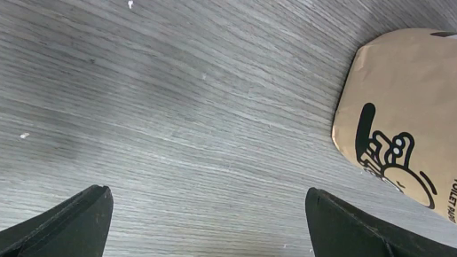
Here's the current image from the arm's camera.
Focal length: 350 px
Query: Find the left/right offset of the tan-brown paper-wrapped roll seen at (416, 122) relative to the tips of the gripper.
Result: 11.3 centimetres to the right.
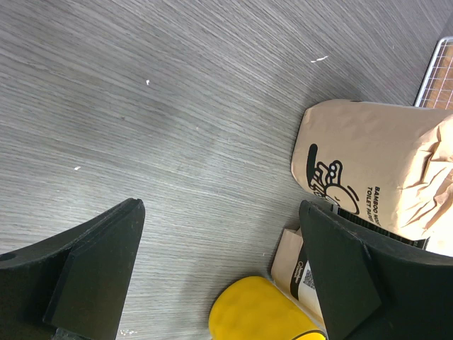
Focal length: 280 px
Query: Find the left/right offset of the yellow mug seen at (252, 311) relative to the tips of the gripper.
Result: 2.6 centimetres to the right.
